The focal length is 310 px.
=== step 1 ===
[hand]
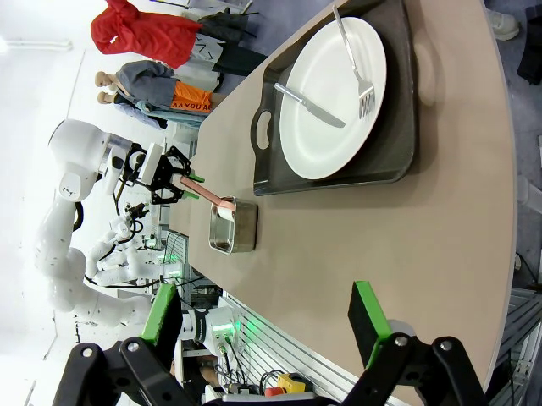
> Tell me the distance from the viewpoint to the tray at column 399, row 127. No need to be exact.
approx. 33cm
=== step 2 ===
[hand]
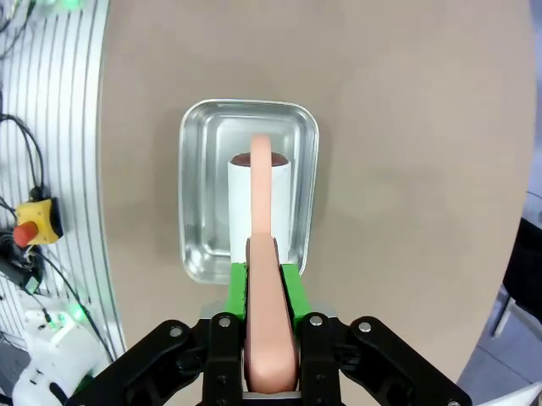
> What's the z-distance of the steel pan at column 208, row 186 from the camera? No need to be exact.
approx. 34cm
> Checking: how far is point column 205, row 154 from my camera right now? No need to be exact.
approx. 33cm
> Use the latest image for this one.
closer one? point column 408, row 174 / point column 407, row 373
point column 407, row 373
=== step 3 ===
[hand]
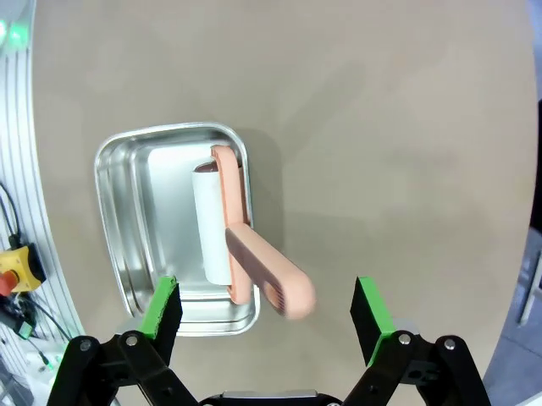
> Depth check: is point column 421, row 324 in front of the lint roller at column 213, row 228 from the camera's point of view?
no
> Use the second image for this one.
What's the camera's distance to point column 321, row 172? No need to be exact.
approx. 34cm
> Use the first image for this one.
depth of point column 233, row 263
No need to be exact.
approx. 77cm
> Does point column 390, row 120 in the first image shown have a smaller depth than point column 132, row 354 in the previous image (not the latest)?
no
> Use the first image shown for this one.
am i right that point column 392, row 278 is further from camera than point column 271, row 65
no
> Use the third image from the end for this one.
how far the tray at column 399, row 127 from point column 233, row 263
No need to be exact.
approx. 55cm
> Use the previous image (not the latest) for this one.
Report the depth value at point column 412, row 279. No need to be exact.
approx. 38cm
